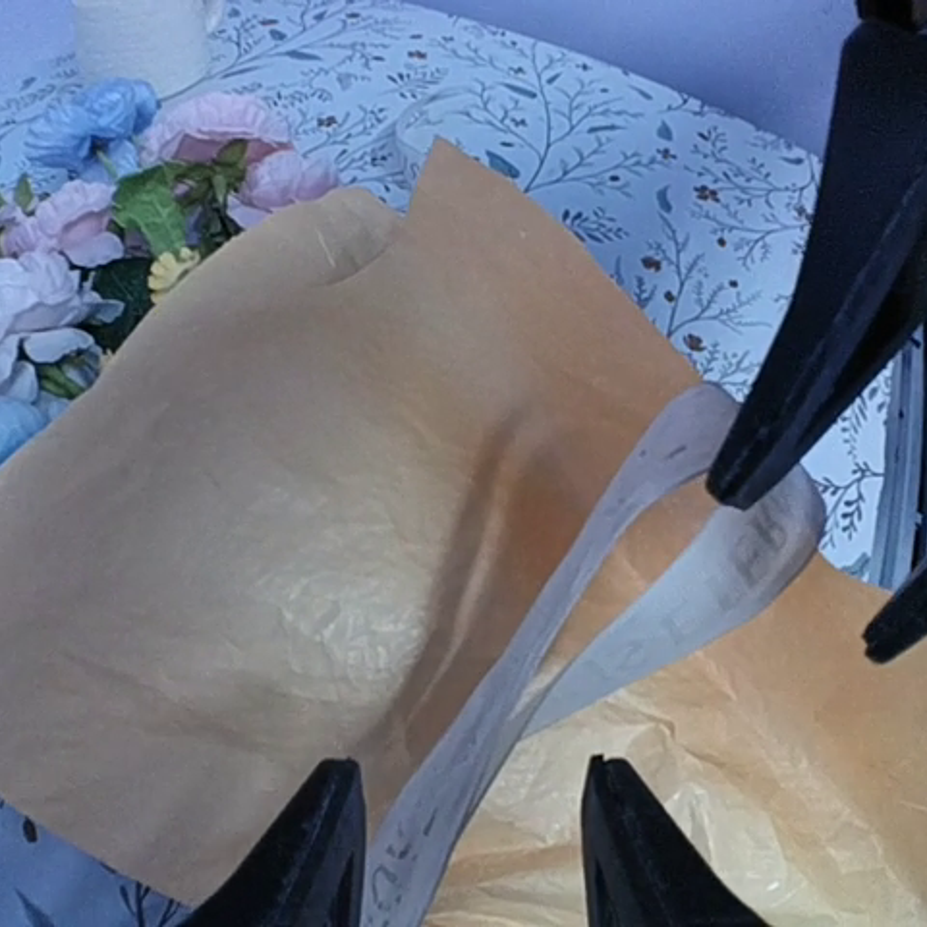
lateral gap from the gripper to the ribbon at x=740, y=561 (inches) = right by 2
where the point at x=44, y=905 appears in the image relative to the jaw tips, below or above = below
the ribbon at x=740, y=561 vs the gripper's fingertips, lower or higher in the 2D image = higher
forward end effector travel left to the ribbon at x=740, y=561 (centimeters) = 3
